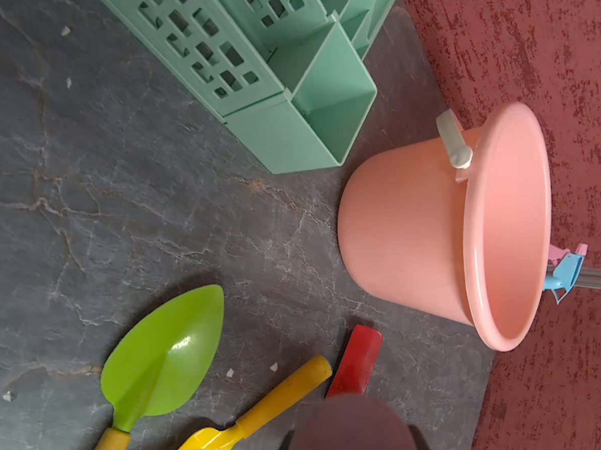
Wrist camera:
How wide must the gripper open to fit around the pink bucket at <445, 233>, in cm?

Best guess: 17.1 cm.

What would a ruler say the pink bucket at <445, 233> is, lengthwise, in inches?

Approximately 9.8 in.

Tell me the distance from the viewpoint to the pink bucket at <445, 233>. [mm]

I'd estimate 280 mm.

